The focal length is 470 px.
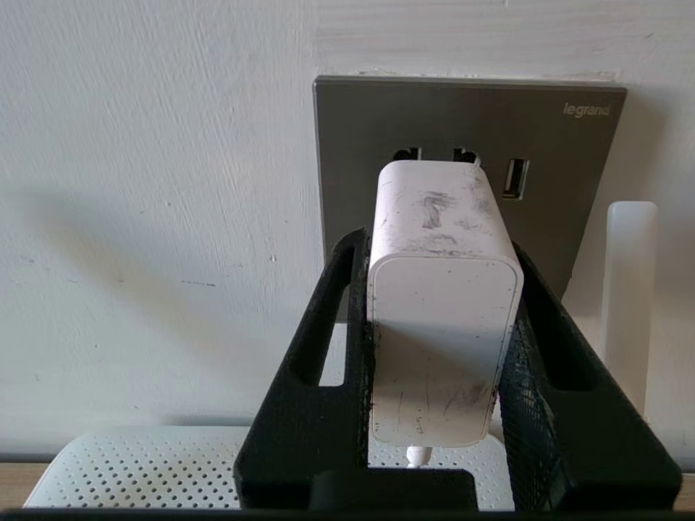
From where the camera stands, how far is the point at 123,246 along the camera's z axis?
0.184m

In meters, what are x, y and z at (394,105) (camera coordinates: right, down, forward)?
(0.014, -0.045, 0.137)

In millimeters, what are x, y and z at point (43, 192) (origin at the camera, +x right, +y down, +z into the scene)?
(-106, -24, 174)

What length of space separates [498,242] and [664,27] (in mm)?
93

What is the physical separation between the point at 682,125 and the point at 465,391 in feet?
0.370

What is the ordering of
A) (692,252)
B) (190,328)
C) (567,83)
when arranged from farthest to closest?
(190,328), (692,252), (567,83)

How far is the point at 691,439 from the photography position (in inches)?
8.99

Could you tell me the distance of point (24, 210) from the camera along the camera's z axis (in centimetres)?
17.9

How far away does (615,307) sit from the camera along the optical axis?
174mm

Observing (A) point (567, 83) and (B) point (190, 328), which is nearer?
(A) point (567, 83)

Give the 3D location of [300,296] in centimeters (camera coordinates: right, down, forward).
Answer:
(-1.8, 1.4, 19.0)

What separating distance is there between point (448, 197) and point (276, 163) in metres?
0.073

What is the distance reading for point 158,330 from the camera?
0.207 m

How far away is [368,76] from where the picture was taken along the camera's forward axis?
0.137 metres

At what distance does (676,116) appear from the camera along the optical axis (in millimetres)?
139

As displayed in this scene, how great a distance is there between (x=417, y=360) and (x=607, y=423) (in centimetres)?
4.1

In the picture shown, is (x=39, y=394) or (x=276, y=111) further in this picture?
(x=39, y=394)

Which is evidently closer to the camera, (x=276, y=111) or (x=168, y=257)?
(x=276, y=111)

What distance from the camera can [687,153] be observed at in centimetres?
14.5

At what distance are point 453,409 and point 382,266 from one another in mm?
43

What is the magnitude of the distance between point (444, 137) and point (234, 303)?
10.7cm

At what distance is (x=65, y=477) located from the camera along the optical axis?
0.212 metres

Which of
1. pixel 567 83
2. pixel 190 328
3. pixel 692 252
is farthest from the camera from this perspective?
pixel 190 328
